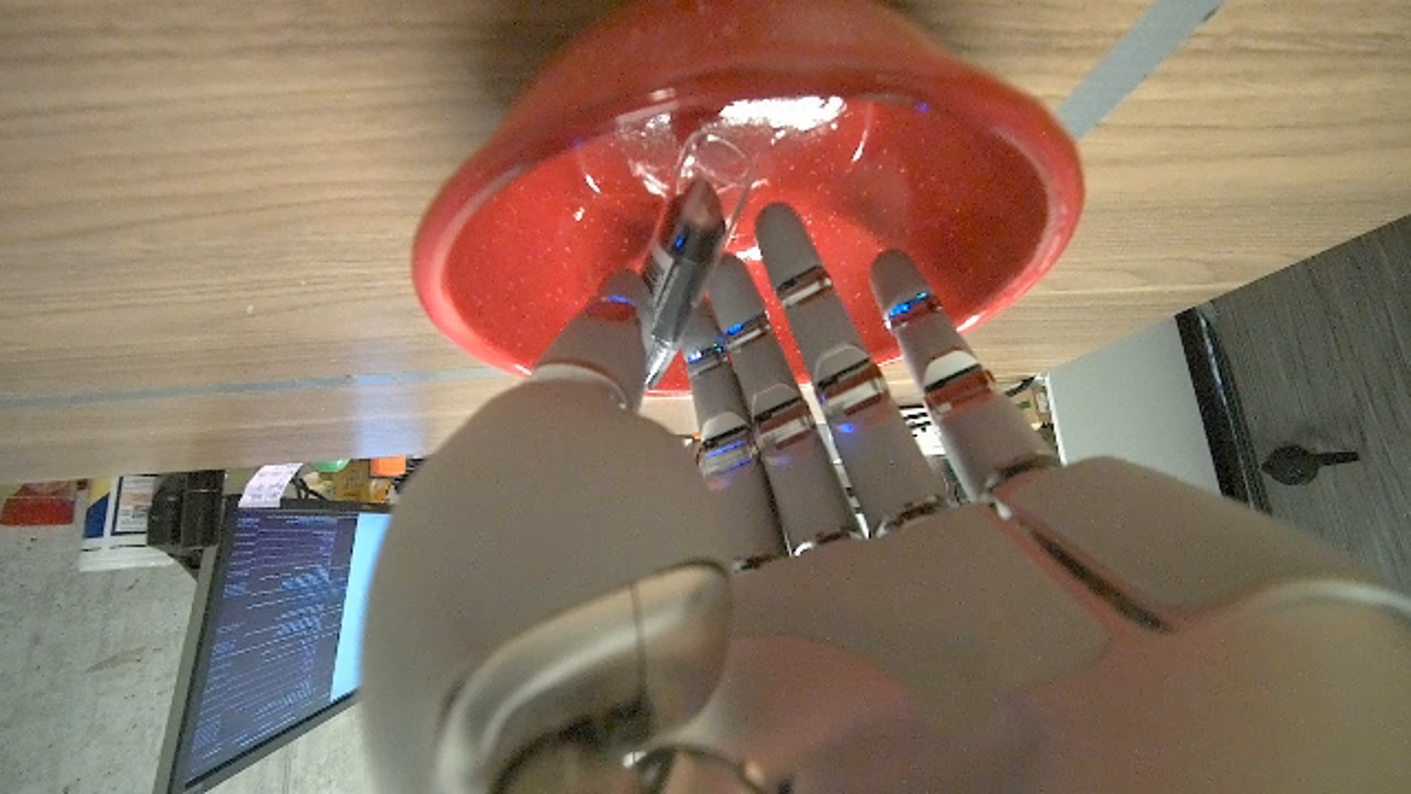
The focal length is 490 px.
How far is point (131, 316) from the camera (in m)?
0.220
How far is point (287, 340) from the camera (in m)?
0.257
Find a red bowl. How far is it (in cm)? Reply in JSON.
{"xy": [918, 162], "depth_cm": 14.4}
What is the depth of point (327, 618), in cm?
91.0
